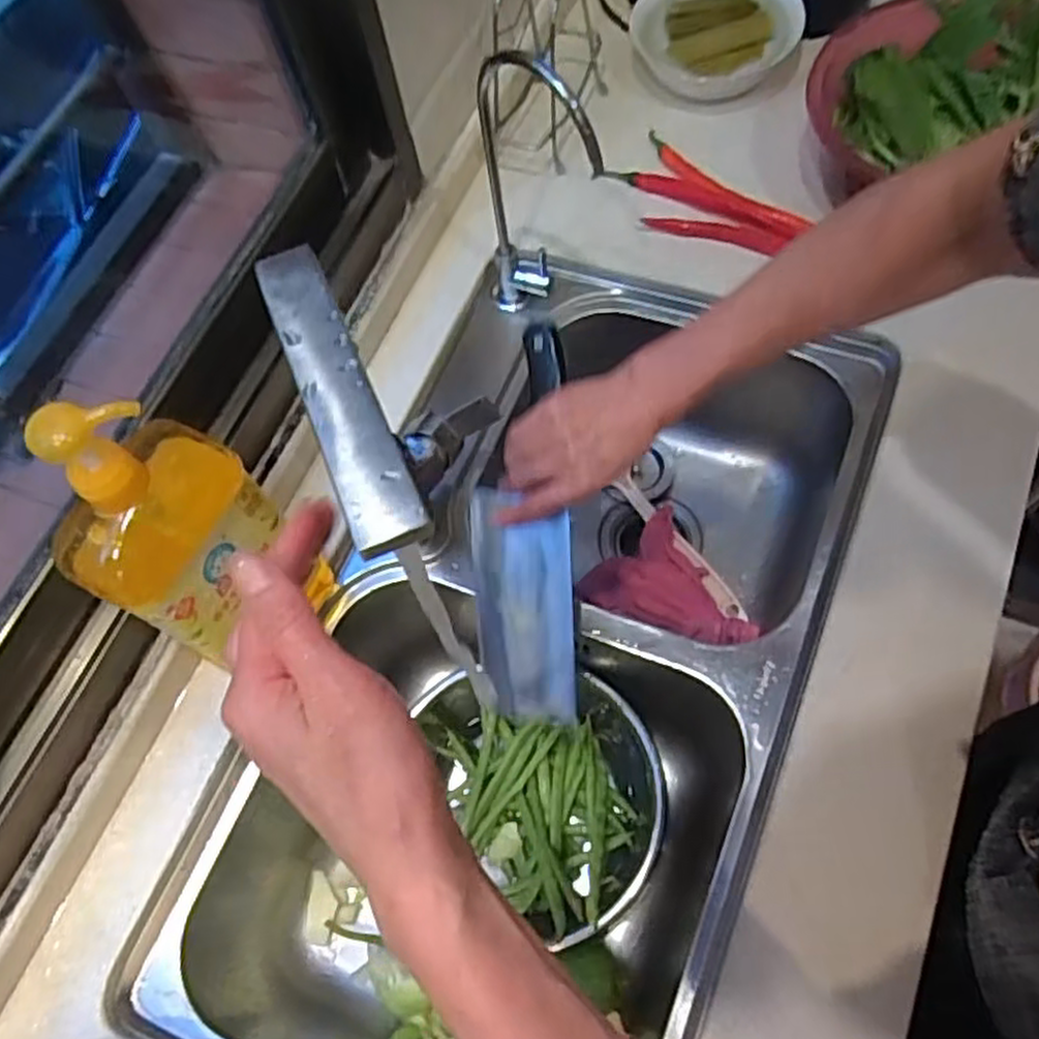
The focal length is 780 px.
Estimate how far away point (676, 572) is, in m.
0.78
